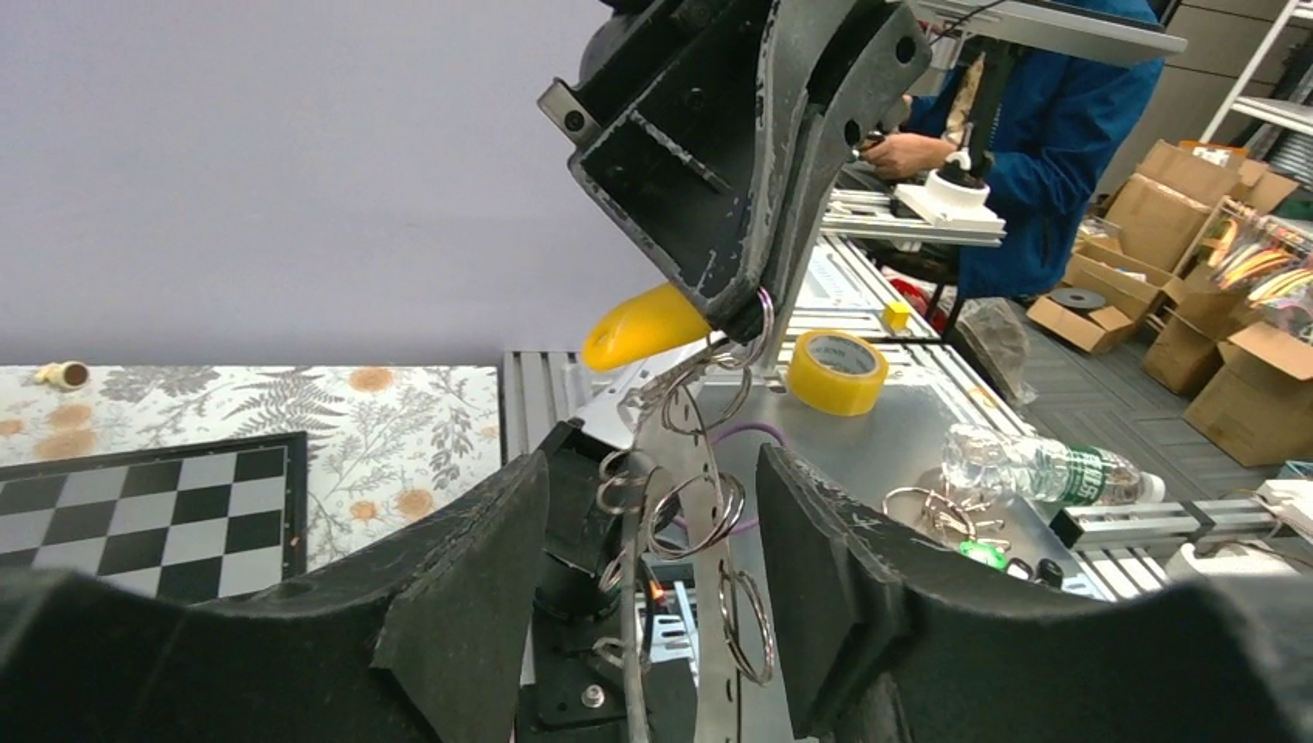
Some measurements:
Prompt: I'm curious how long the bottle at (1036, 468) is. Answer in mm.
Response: It's about 227 mm long.

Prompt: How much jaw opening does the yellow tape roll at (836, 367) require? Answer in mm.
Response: I'd say 100 mm.

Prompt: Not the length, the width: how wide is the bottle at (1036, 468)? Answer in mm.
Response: About 60 mm across.

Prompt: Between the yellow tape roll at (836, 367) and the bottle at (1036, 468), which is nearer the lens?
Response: The bottle is closer to the camera.

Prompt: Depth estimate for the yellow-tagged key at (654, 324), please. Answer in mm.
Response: 163 mm from the camera.

